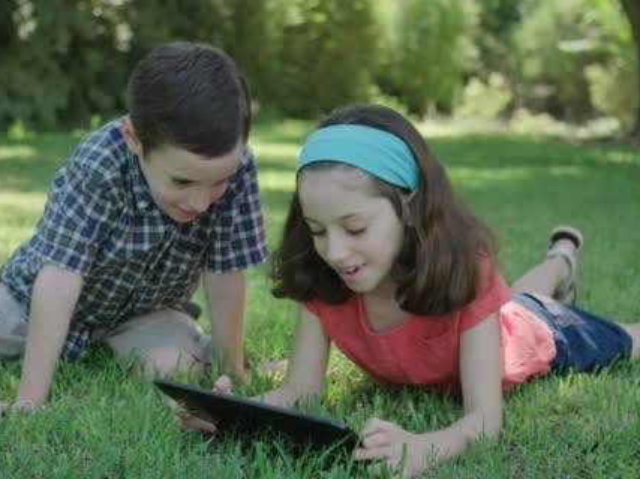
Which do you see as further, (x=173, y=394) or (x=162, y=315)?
(x=162, y=315)

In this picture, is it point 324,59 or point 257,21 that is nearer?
point 257,21

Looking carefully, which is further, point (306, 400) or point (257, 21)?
point (257, 21)

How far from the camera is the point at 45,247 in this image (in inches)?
115

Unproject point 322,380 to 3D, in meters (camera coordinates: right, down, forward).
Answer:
(0.01, 0.37, 2.89)

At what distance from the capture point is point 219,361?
3264mm

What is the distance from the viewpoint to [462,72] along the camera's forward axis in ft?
96.8

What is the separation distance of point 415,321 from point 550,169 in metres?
8.39

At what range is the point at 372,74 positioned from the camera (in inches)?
867

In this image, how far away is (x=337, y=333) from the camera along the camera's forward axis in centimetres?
288

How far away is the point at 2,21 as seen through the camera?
42.0 feet

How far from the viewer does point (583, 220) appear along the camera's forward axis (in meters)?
7.02

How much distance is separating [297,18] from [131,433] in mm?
17028

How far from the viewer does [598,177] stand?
33.0 feet

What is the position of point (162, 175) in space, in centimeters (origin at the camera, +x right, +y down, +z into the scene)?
(-40, -16, 281)

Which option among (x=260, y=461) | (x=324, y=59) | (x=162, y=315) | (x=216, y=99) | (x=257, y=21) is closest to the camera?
(x=260, y=461)

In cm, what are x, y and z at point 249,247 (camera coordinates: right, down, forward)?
(-21, 2, 328)

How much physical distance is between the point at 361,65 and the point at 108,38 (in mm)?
7652

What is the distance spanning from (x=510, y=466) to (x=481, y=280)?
49 centimetres

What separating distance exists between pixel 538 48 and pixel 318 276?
2652 cm

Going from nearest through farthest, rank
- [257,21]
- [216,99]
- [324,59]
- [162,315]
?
[216,99] → [162,315] → [257,21] → [324,59]

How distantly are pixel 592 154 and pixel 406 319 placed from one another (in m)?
10.3

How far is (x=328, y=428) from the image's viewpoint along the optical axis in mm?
2176
